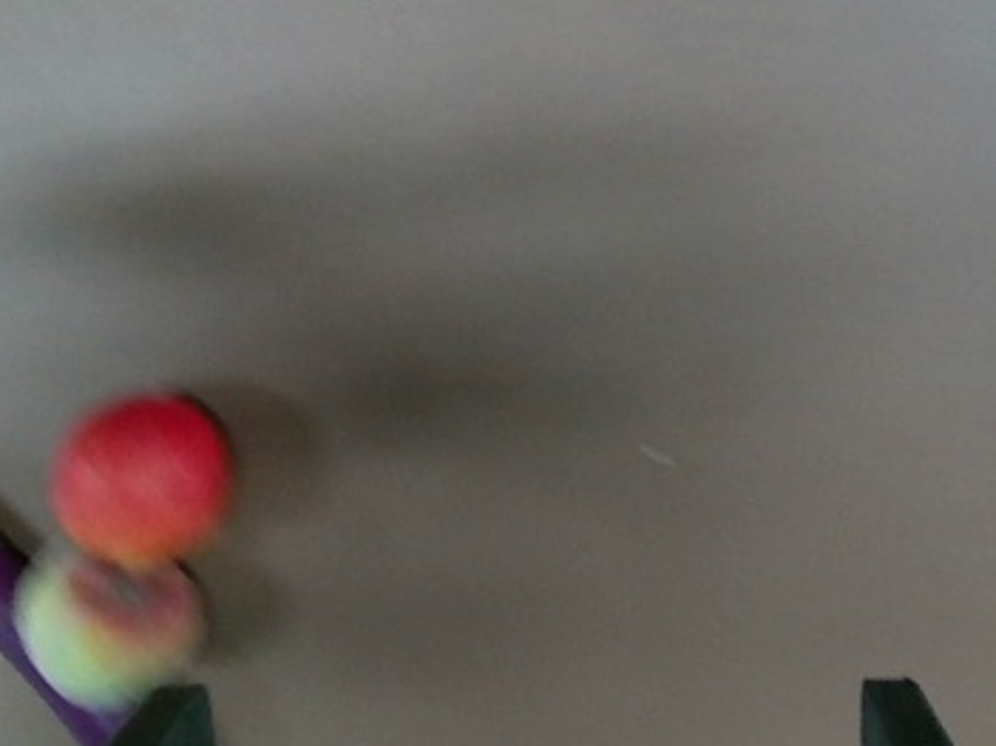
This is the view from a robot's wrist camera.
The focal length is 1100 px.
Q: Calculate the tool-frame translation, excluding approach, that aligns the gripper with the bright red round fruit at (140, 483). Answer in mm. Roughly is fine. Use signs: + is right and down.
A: (-207, 65)
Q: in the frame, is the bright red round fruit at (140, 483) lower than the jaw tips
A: no
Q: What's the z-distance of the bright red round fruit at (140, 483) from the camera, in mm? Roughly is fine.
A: 512
